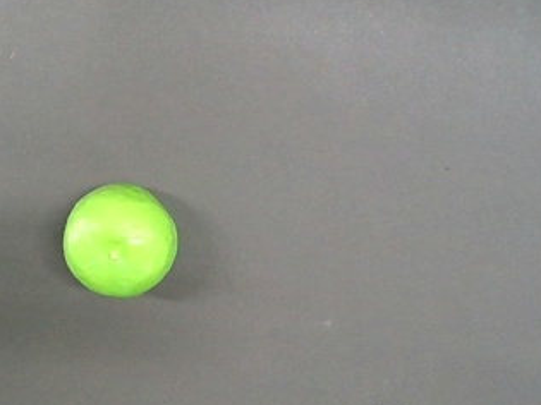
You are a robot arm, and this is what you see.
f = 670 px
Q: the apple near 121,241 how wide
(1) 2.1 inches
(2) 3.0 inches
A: 2
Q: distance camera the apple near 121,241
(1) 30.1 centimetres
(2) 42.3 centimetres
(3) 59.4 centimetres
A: 2
